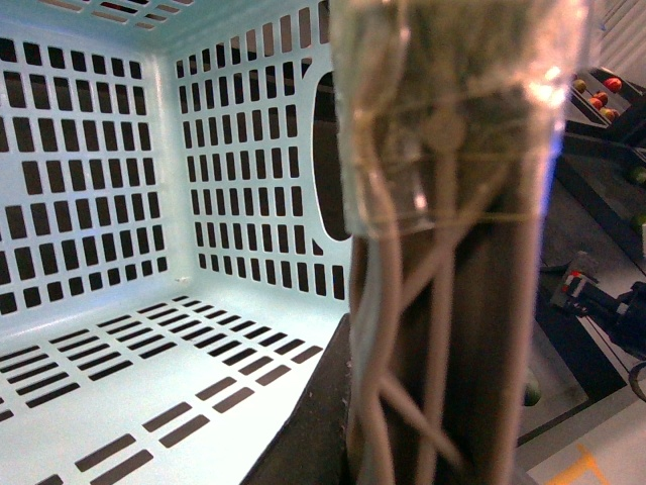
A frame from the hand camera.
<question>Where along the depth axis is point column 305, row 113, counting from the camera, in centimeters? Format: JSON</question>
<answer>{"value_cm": 27.1}</answer>
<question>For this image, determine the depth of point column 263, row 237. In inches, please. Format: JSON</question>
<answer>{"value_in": 12.4}</answer>
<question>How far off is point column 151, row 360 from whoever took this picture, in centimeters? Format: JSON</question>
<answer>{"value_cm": 25.7}</answer>
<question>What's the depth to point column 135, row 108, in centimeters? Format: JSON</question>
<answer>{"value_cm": 31.9}</answer>
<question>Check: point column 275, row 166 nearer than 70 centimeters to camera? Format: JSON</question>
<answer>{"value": true}</answer>
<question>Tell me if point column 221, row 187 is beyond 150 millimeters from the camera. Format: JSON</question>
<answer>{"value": true}</answer>
